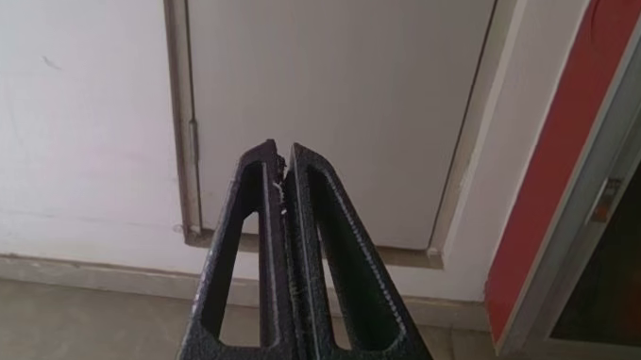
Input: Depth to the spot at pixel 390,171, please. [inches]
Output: 49.0in
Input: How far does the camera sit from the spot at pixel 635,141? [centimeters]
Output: 92.3cm
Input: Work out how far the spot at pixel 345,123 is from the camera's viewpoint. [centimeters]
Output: 118.0cm
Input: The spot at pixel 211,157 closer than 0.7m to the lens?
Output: No
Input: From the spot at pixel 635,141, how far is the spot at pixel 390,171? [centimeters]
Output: 44.0cm
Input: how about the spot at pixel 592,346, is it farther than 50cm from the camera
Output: Yes
